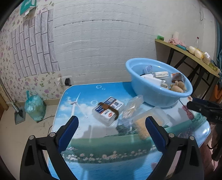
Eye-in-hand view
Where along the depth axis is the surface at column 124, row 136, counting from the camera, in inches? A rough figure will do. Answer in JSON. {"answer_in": 7}
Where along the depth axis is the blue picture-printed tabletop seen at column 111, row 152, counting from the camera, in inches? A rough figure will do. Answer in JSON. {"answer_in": 6}
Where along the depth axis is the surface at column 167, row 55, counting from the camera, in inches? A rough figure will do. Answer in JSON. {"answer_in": 29}
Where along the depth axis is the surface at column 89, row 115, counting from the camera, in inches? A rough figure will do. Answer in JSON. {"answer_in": 9}
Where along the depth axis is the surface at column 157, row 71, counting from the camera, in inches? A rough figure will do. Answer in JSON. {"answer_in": 14}
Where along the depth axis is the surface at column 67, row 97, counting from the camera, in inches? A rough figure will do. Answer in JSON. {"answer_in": 11}
